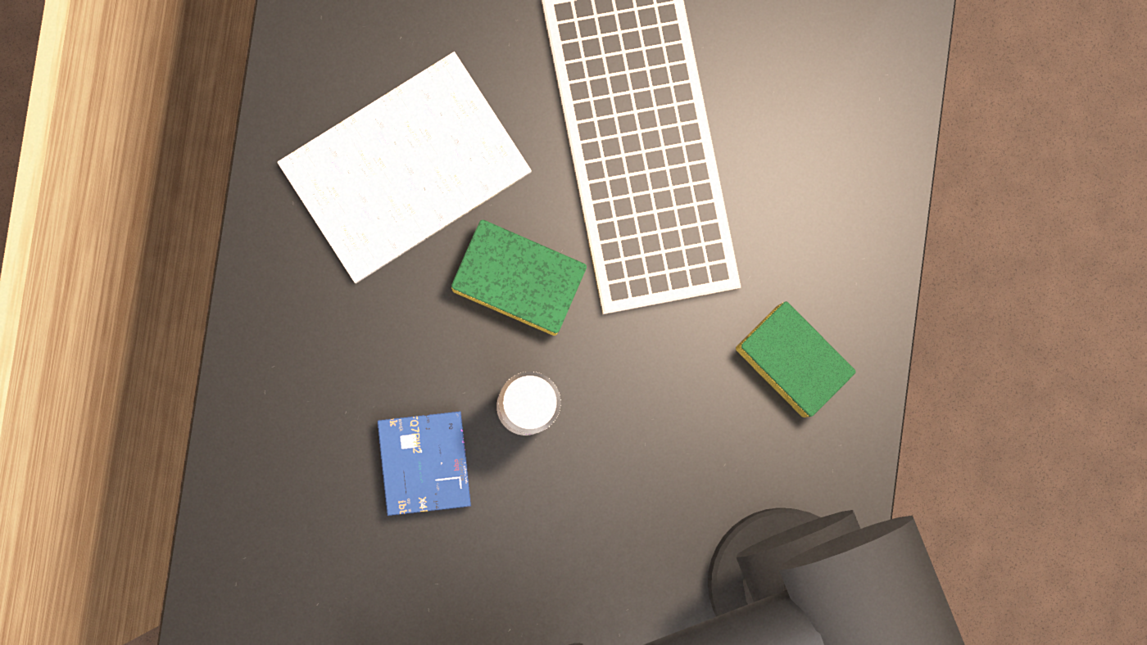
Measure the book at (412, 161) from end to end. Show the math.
Real span ≈ 19.1 cm
Opposite edges: (317, 222), (492, 111)
Apparent span = √((492 - 317)² + (222 - 111)²) = 207 px
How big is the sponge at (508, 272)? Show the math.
Real span ≈ 10.5 cm
Opposite edges: (465, 254), (572, 301)
Apparent span = √((572 - 465)² + (301 - 254)²) = 117 px
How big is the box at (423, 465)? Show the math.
Real span ≈ 8.6 cm
Opposite edges: (418, 415), (429, 510)
Apparent span = √((429 - 418)² + (510 - 415)²) = 96 px
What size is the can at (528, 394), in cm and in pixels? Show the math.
Real span ≈ 5.4 cm
Opposite edges: (528, 372), (528, 435)
Apparent span = 435 - 372 = 63 px
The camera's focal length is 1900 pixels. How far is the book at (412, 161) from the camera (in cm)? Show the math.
Depth = focal length × real span / apparent span = 1900 × 19.1 / 207 = 175.3 cm
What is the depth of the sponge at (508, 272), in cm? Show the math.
Depth = focal length × real span / apparent span = 1900 × 10.5 / 117 = 170.5 cm
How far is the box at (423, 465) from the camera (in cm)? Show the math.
Depth = focal length × real span / apparent span = 1900 × 8.6 / 96 = 170.2 cm
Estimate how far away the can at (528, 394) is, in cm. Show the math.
Depth = focal length × real span / apparent span = 1900 × 5.4 / 63 = 162.9 cm
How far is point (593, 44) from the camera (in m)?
1.760
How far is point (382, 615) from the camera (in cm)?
172.9
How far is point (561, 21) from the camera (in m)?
1.763
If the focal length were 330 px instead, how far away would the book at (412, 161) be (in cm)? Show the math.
Depth = focal length × real span / apparent span = 330 × 19.1 / 207 = 30.4 cm
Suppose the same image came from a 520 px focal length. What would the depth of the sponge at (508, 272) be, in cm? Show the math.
Depth = focal length × real span / apparent span = 520 × 10.5 / 117 = 46.7 cm
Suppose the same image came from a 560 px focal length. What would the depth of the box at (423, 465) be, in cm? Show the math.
Depth = focal length × real span / apparent span = 560 × 8.6 / 96 = 50.2 cm
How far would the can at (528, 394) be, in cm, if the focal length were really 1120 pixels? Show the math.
Depth = focal length × real span / apparent span = 1120 × 5.4 / 63 = 96.0 cm
